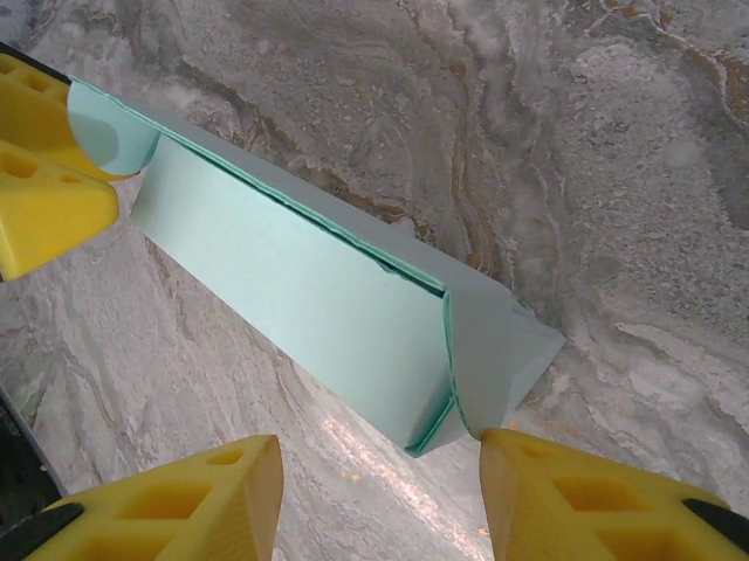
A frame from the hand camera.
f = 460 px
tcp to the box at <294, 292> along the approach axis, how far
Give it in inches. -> Around 2.0 inches forward.
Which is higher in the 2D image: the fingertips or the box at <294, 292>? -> In the 2D image, the box at <294, 292> appears higher than the fingertips.
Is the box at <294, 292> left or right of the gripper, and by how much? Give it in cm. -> Should be 2.5 centimetres left.
